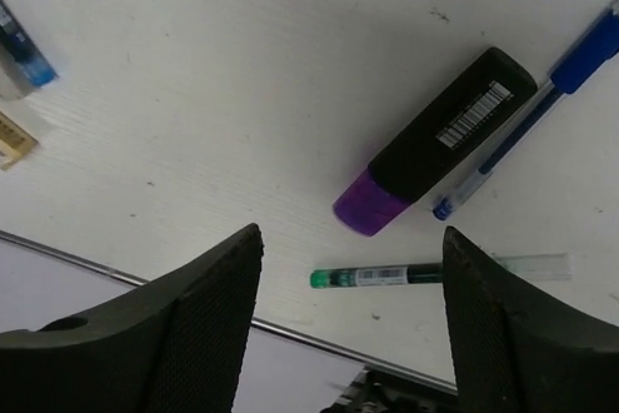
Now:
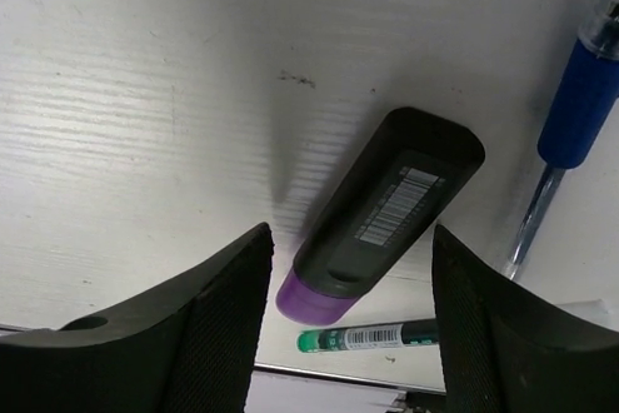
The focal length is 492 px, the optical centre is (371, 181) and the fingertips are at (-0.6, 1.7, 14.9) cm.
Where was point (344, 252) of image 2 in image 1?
[422, 149]
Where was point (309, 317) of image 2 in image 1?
[362, 222]
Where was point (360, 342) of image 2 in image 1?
[369, 278]
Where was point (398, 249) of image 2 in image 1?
[459, 154]
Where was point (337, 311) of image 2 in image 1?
[387, 217]
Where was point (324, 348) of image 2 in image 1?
[335, 284]
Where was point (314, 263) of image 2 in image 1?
[391, 160]
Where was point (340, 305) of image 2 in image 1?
[392, 208]
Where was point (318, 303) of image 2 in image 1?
[376, 206]
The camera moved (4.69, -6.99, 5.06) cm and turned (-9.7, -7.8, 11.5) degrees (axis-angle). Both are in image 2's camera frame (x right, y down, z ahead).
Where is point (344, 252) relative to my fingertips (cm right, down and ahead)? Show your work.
Same point in image 1: (422, 149)
Lens distortion: small
Corrected for the turn = (422, 149) rotated by (9.7, 7.8, -11.5) degrees = (477, 45)
Parallax in y = 45 − 252 = -207 px
Pixels from centre = 45 − 181 = -136 px
Depth = (focal length × move down − pixels from centre × move ahead) / parallax = (492 × (-6.99) − (-136) × 5.06) / (-207) = (-3439.08 − (-688.16)) / (-207) = -2750.92 / (-207) = 13.3 cm
Right of the camera = (x − centre x) × depth / focal length = (344 − 371) × 13.3 / 492 = -0.7 cm
Down from the camera = (y − centre y) × depth / focal length = (252 − 181) × 13.3 / 492 = 1.9 cm
Offset = (right, down, depth) − fingertips = (-0.7, 1.9, 13.3) − (-0.6, 1.7, 14.9) = (-0.1, 0.2, -1.6) cm
Would the fingertips close on that exact spot? maybe
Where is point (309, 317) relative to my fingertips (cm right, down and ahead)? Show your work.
Same point in image 1: (362, 222)
Lens distortion: small
Corrected for the turn = (362, 222) rotated by (9.7, 7.8, -11.5) degrees = (429, 133)
Parallax in y = 133 − 317 = -184 px
Pixels from centre = 133 − 181 = -48 px
Depth = (focal length × move down − pixels from centre × move ahead) / parallax = (492 × (-6.99) − (-48) × 5.06) / (-184) = (-3439.08 − (-242.88)) / (-184) = -3196.2 / (-184) = 17.4 cm
Right of the camera = (x − centre x) × depth / focal length = (309 − 371) × 17.4 / 492 = -2.2 cm
Down from the camera = (y − centre y) × depth / focal length = (317 − 181) × 17.4 / 492 = 4.8 cm
Offset = (right, down, depth) − fingertips = (-2.2, 4.8, 17.4) − (-0.6, 1.7, 14.9) = (-1.6, 3.1, 2.5) cm
Would the fingertips close on that exact spot? no
